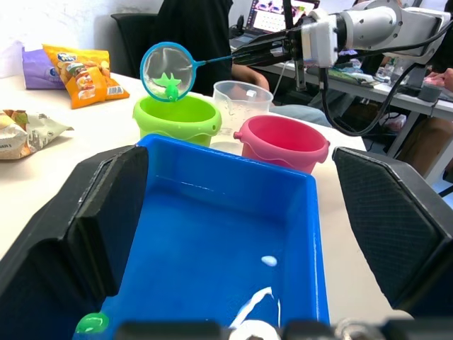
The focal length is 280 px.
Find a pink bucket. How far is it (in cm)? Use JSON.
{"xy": [288, 139], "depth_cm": 39.2}
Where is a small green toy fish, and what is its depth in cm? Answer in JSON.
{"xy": [170, 84], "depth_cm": 37.0}
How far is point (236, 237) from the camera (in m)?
0.292
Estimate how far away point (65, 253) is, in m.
0.055
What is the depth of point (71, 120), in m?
0.489
